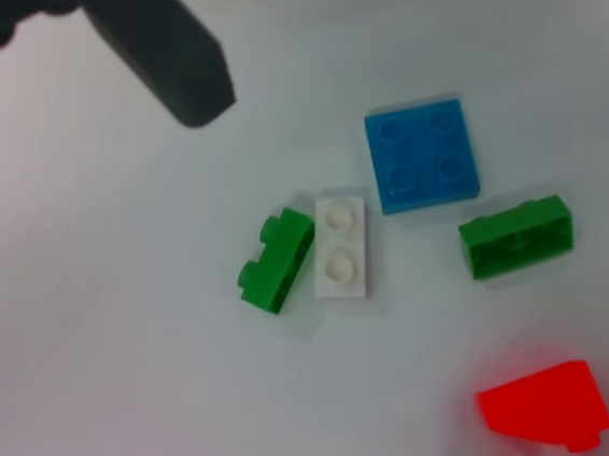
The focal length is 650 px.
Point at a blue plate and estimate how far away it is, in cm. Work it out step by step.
Pixel: (422, 154)
Opposite edges: (412, 103), (432, 204)
Apparent span = sqrt((432 - 412)^2 + (204 - 103)^2) = 103 px
Real span: about 3.4 cm
Distance from the camera = focal length * real span / apparent span = 650 * 3.4 / 103 = 21.5 cm
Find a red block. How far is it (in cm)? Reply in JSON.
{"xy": [544, 404], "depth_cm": 18.1}
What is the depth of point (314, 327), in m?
0.20
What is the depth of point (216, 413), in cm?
20.0
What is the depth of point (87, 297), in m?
0.21
